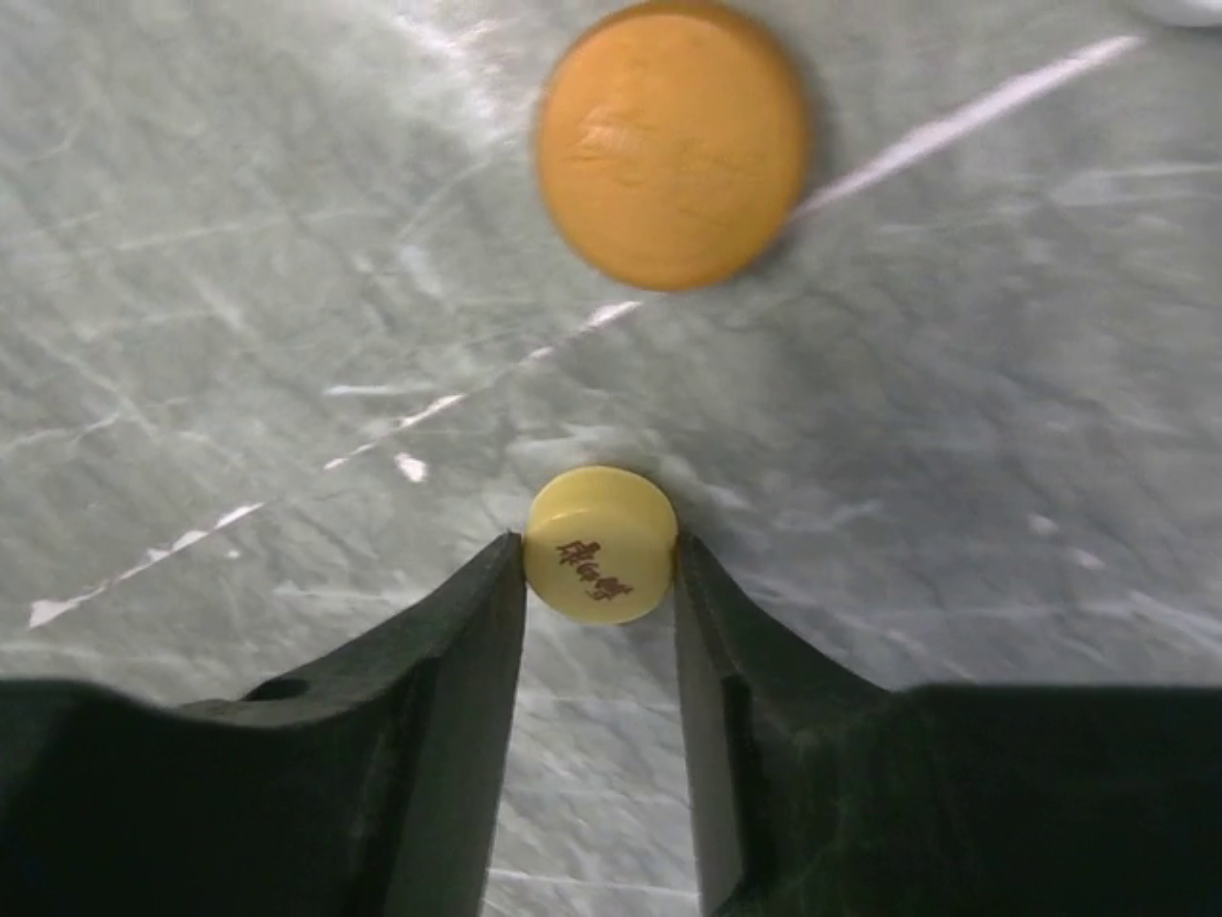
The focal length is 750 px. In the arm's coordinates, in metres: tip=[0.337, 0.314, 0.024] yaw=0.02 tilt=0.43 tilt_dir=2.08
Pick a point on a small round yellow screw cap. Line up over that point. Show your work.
Small round yellow screw cap: pixel (600, 539)
Where the gripper would land: (597, 547)
Offset right in the picture ≈ 0.003 m
Offset up in the picture ≈ 0.008 m
Picture right, in the arm's axes = (cos(yaw), sin(yaw)) = (cos(0.02), sin(0.02)) = (1.000, 0.020)
Picture up, in the arm's axes = (-sin(yaw), cos(yaw)) = (-0.020, 1.000)
Move = offset right × picture right + offset up × picture up = 0.003 × (1.000, 0.020) + 0.008 × (-0.020, 1.000) = (0.003, 0.008) m
New position = tip + move = (0.337, 0.314) + (0.003, 0.008) = (0.340, 0.322) m
Distance to move = √(0.003² + 0.008²) = 0.009 m
Lined up to begin with (within 0.02 m)? 0.009 < 0.02, so yes
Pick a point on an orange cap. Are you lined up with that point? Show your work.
Orange cap: pixel (673, 142)
Where the gripper would land: (597, 547)
Offset right in the picture ≈ 0.015 m
Offset up in the picture ≈ 0.076 m
Picture right, in the arm's axes = (cos(yaw), sin(yaw)) = (cos(0.02), sin(0.02)) = (1.000, 0.020)
Picture up, in the arm's axes = (-sin(yaw), cos(yaw)) = (-0.020, 1.000)
Move = offset right × picture right + offset up × picture up = 0.015 × (1.000, 0.020) + 0.076 × (-0.020, 1.000) = (0.013, 0.076) m
New position = tip + move = (0.337, 0.314) + (0.013, 0.076) = (0.350, 0.390) m
Distance to move = √(0.013² + 0.076²) = 0.077 m
Lined up (within 0.02 m)? 0.077 ≥ 0.02, so no
